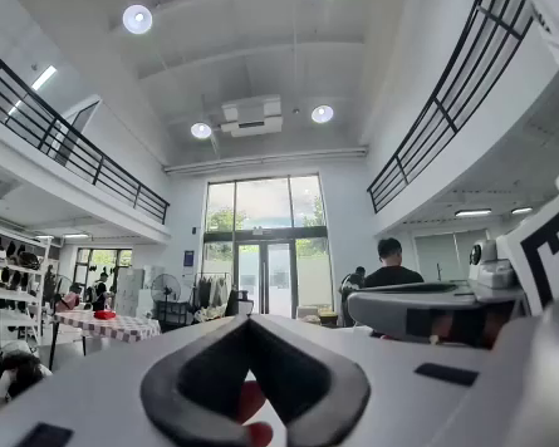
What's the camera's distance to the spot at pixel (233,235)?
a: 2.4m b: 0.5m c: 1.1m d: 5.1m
d
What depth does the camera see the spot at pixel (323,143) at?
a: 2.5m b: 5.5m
b
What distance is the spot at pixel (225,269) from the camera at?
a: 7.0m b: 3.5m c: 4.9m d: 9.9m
c
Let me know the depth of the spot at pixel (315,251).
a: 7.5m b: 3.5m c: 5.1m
c
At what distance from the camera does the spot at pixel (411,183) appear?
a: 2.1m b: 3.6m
b
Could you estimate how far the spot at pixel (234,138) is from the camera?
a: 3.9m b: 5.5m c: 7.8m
b
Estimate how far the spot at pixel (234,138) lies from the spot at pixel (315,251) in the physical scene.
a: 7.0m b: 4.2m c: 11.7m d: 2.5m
b
